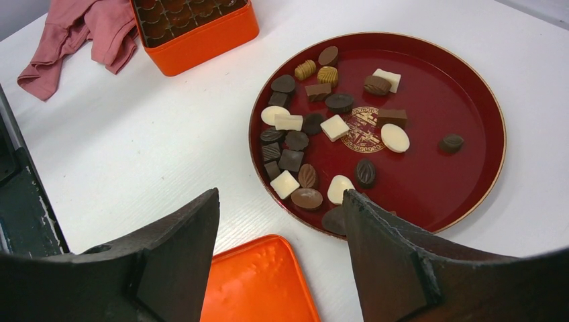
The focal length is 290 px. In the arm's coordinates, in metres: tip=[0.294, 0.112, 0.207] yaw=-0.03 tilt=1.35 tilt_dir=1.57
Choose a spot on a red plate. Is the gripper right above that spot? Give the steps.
Red plate: at (433, 184)
Going straight down, the gripper lands at: (309, 255)
Error right in the picture ≈ 0.145 m
Error up in the picture ≈ 0.072 m
Picture right, in the arm's axes = (cos(yaw), sin(yaw)) = (cos(-0.03), sin(-0.03)) = (1.000, -0.030)
Picture up, in the arm's axes = (-sin(yaw), cos(yaw)) = (0.030, 1.000)
Move = error right × picture right + error up × picture up = 0.145 × (1.000, -0.030) + 0.072 × (0.030, 1.000) = (0.147, 0.068) m
Goal = tip + move = (0.294, 0.112) + (0.147, 0.068) = (0.441, 0.180) m
Distance to move = √(0.147² + 0.068²) = 0.162 m
Lined up (within 0.02 m)? 0.162 ≥ 0.02, so no
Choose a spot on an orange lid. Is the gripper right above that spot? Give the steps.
Orange lid: at (257, 291)
Going straight down, the gripper lands at: (309, 255)
Error right in the picture ≈ -0.058 m
Error up in the picture ≈ -0.037 m
Picture right, in the arm's axes = (cos(yaw), sin(yaw)) = (cos(-0.03), sin(-0.03)) = (1.000, -0.030)
Picture up, in the arm's axes = (-sin(yaw), cos(yaw)) = (0.030, 1.000)
Move = error right × picture right + error up × picture up = -0.058 × (1.000, -0.030) + (-0.037) × (0.030, 1.000) = (-0.059, -0.035) m
Goal = tip + move = (0.294, 0.112) + (-0.059, -0.035) = (0.235, 0.077) m
Distance to move = √((-0.059)² + (-0.035)²) = 0.069 m
Lined up (within 0.02 m)? 0.069 ≥ 0.02, so no
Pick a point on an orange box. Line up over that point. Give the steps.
Orange box: at (194, 29)
Going straight down, the gripper lands at: (309, 255)
Error right in the picture ≈ -0.156 m
Error up in the picture ≈ 0.324 m
Picture right, in the arm's axes = (cos(yaw), sin(yaw)) = (cos(-0.03), sin(-0.03)) = (1.000, -0.030)
Picture up, in the arm's axes = (-sin(yaw), cos(yaw)) = (0.030, 1.000)
Move = error right × picture right + error up × picture up = -0.156 × (1.000, -0.030) + 0.324 × (0.030, 1.000) = (-0.146, 0.329) m
Goal = tip + move = (0.294, 0.112) + (-0.146, 0.329) = (0.148, 0.441) m
Distance to move = √((-0.146)² + 0.329²) = 0.360 m
Lined up before moving (within 0.02 m)? 0.360 ≥ 0.02, so no
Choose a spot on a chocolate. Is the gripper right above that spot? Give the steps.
Chocolate: at (338, 102)
Going straight down, the gripper lands at: (309, 255)
Error right in the picture ≈ 0.047 m
Error up in the picture ≈ 0.191 m
Picture right, in the arm's axes = (cos(yaw), sin(yaw)) = (cos(-0.03), sin(-0.03)) = (1.000, -0.030)
Picture up, in the arm's axes = (-sin(yaw), cos(yaw)) = (0.030, 1.000)
Move = error right × picture right + error up × picture up = 0.047 × (1.000, -0.030) + 0.191 × (0.030, 1.000) = (0.053, 0.190) m
Goal = tip + move = (0.294, 0.112) + (0.053, 0.190) = (0.347, 0.302) m
Distance to move = √(0.053² + 0.190²) = 0.197 m
Lined up (within 0.02 m)? 0.197 ≥ 0.02, so no
